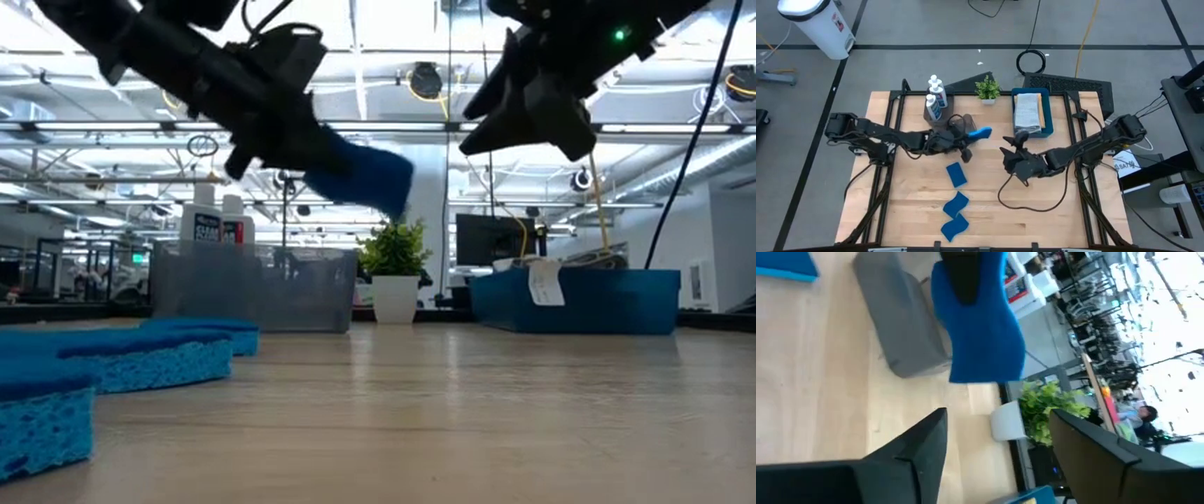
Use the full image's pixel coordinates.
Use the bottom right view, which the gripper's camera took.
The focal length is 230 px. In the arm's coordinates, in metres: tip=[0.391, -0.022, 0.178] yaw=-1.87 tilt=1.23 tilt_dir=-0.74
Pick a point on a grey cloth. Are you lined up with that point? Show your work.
Grey cloth: pixel (899, 318)
Spot straight below the gripper: (839, 478)
Error right in the picture ≈ -0.019 m (measured parallel to the ground, though from here the point appears right of the landing spot)
Error up in the picture ≈ 0.163 m
Picture right, in the arm's axes = (cos(yaw), sin(yaw)) = (cos(-1.87), sin(-1.87)) = (-0.295, -0.956)
Picture up, in the arm's axes = (-sin(yaw), cos(yaw)) = (0.956, -0.295)
Move = error right × picture right + error up × picture up = -0.019 × (-0.295, -0.956) + 0.163 × (0.956, -0.295) = (0.161, -0.030) m
Goal = tip + move = (0.391, -0.022) + (0.161, -0.030) = (0.552, -0.052) m
Length of the move = √(0.161² + (-0.030)²) = 0.164 m
Lined up (within 0.02 m)? 0.164 ≥ 0.02, so no
